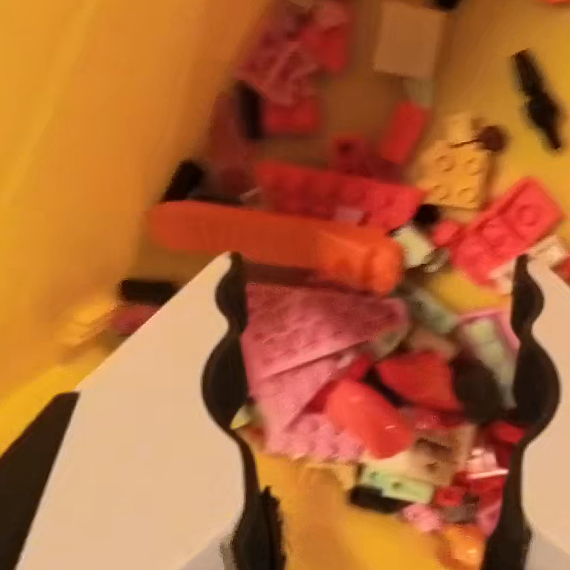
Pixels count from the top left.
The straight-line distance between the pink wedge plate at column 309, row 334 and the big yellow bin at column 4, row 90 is 101 millimeters.
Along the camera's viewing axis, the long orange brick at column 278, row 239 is 170 millimeters out.
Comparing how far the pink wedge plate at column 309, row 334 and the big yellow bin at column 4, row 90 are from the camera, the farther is the pink wedge plate.
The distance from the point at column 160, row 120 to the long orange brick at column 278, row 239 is 42 millimeters.
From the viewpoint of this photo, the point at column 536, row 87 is 155 millimeters away.
